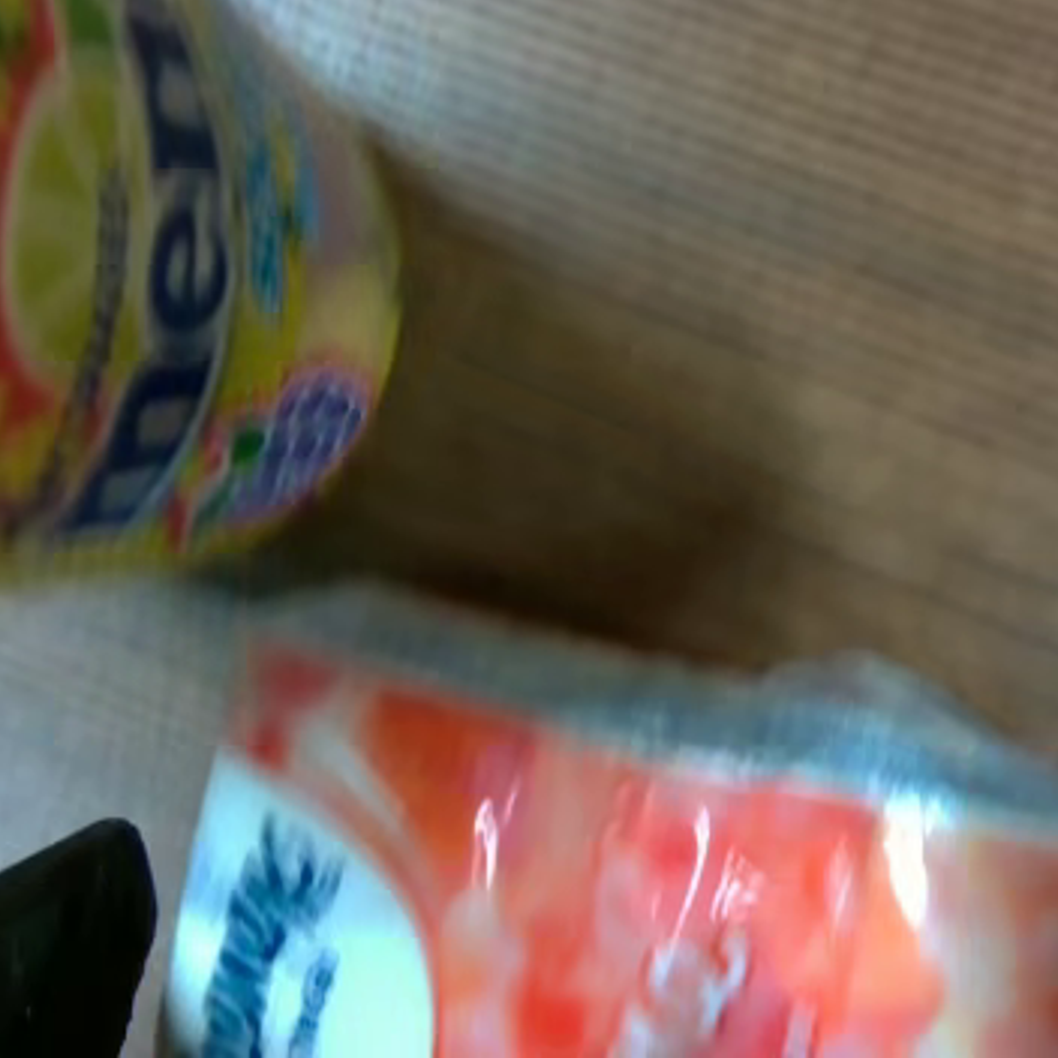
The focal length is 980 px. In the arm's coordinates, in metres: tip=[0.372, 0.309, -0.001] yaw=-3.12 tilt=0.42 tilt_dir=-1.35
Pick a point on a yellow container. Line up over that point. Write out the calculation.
Yellow container: pixel (34, 256)
Spot straight below the gripper: (620, 871)
Error right in the image ≈ -0.024 m
Error up in the image ≈ 0.049 m
Image right, in the arm's axes = (cos(yaw), sin(yaw)) = (cos(-3.12), sin(-3.12)) = (-1.000, -0.022)
Image up, in the arm's axes = (-sin(yaw), cos(yaw)) = (0.022, -1.000)
Move = error right × image right + error up × image up = -0.024 × (-1.000, -0.022) + 0.049 × (0.022, -1.000) = (0.025, -0.048) m
Target = tip + move = (0.372, 0.309) + (0.025, -0.048) = (0.397, 0.261) m
Length of the move = √(0.025² + (-0.048)²) = 0.054 m
Lined up already (within 0.02 m)? 0.054 ≥ 0.02, so no
